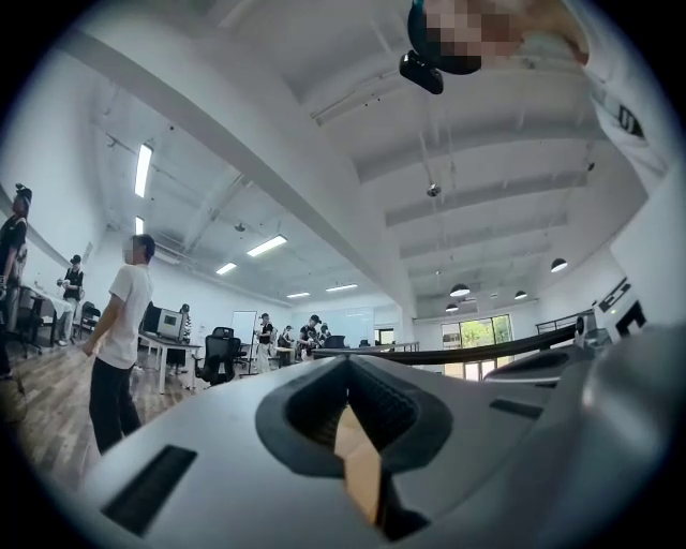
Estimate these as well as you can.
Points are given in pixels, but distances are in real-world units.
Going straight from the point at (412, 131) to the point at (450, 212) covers 2.0 m.
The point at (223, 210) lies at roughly 2.8 m from the camera.
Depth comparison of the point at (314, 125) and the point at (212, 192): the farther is the point at (212, 192).
